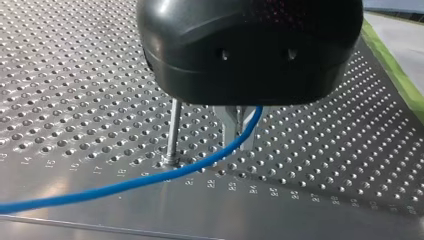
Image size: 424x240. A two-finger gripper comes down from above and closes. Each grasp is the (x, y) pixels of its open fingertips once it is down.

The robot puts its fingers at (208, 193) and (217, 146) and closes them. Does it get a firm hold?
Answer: No

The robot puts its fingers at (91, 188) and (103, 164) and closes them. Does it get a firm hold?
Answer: No

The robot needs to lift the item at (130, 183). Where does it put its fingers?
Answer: [[151, 195], [159, 171]]

